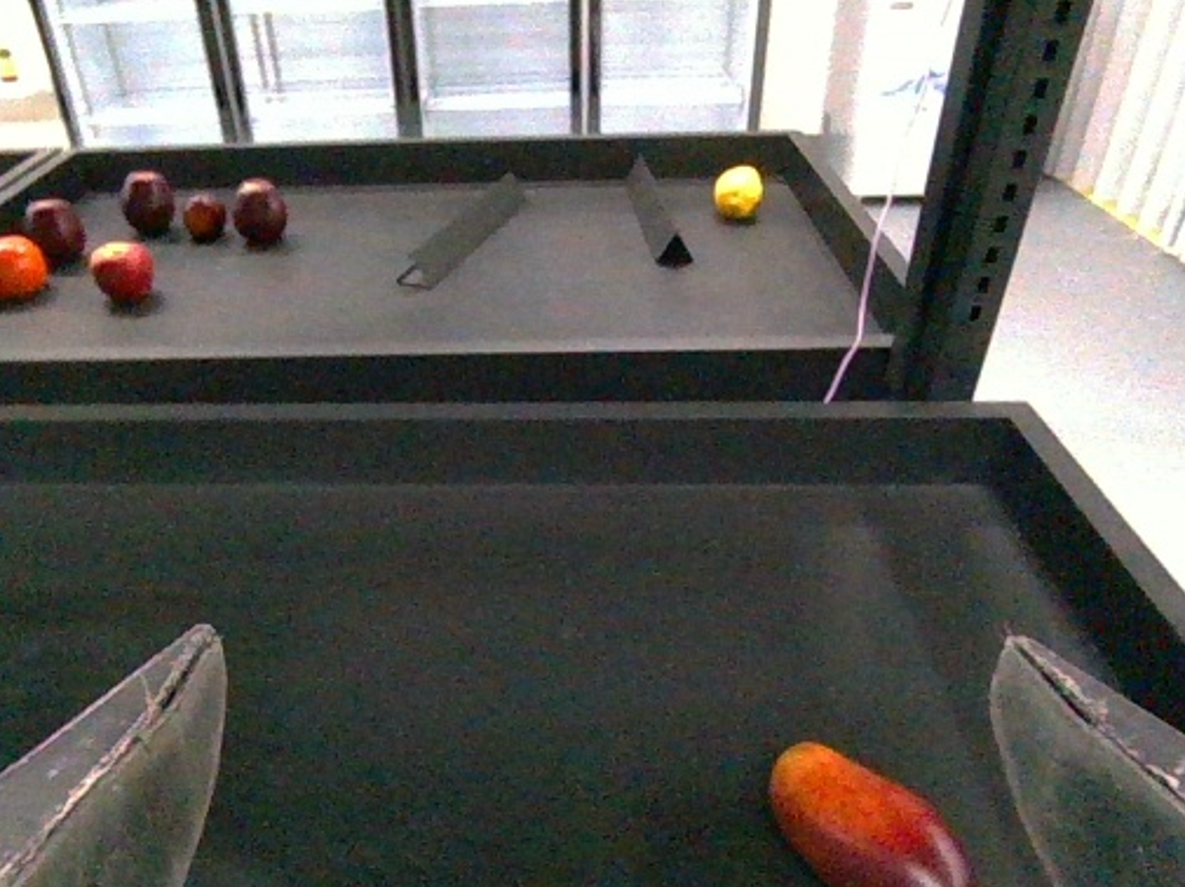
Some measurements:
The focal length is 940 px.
[request] For a 0.2 metres opening, is the red apple at (120, 268) narrow enough?
[reply] yes
[request] How far do you reckon the red apple at (120, 268) is from the yellow fruit at (742, 188) (metres)? Leave out the unit.
[reply] 0.844
